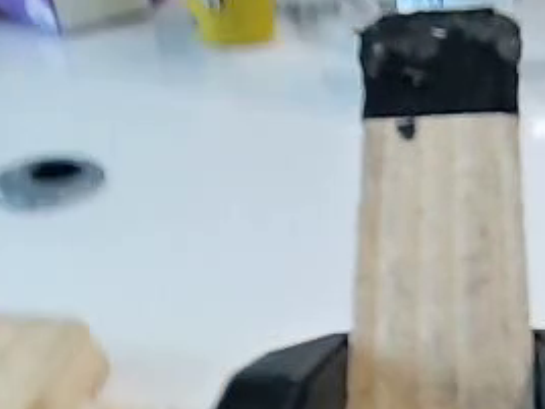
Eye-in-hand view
Between the point at x=436, y=401 and the point at x=17, y=363, the more distant from the lens is the point at x=17, y=363.
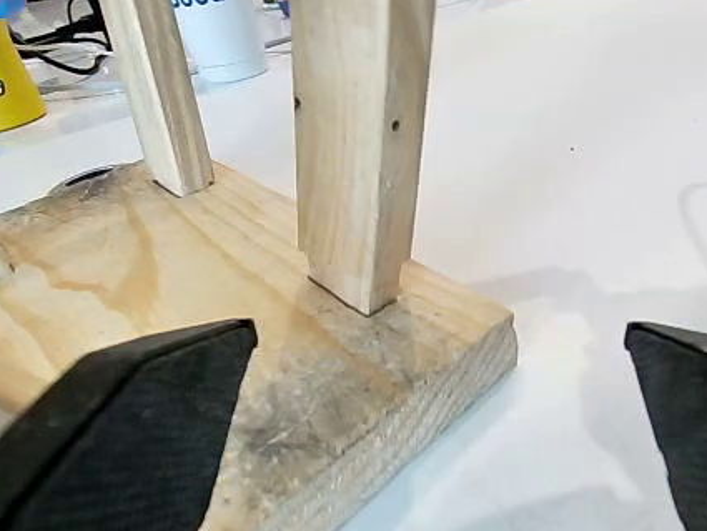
Between the point at x=603, y=330 and the point at x=193, y=491, the more distant from the lens is the point at x=603, y=330.
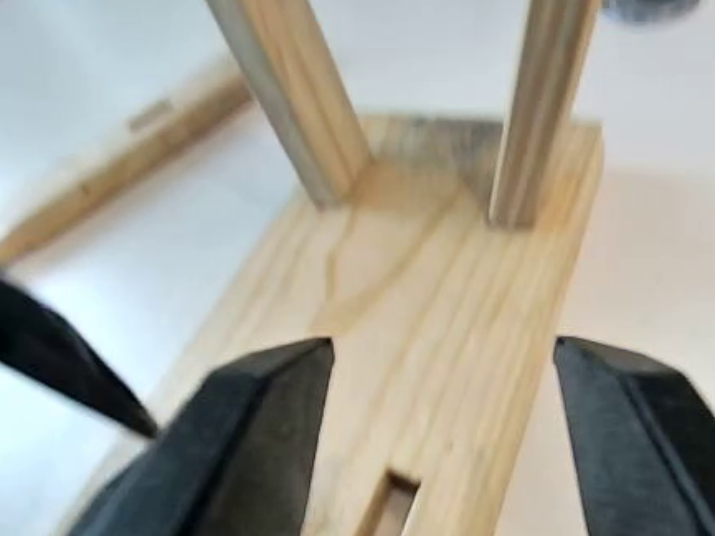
Between the point at x=195, y=99 and the point at x=504, y=480, the more distant from the lens is the point at x=195, y=99.
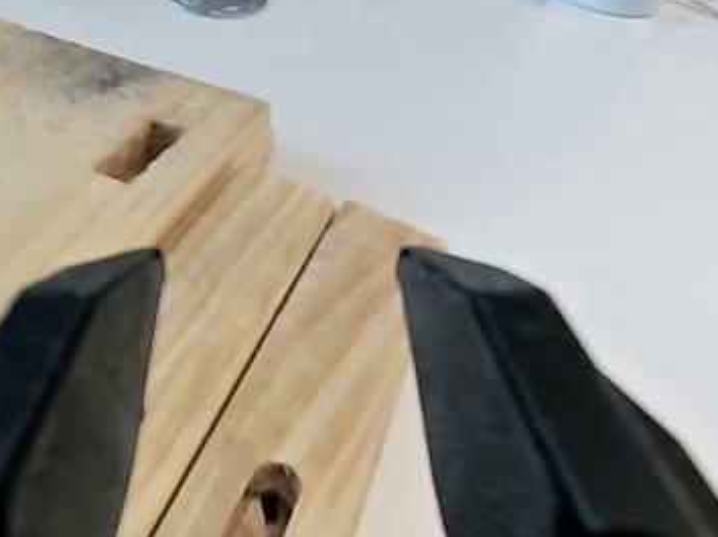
Between the point at x=252, y=223 and the point at x=205, y=345, the more distant from the lens is the point at x=252, y=223.
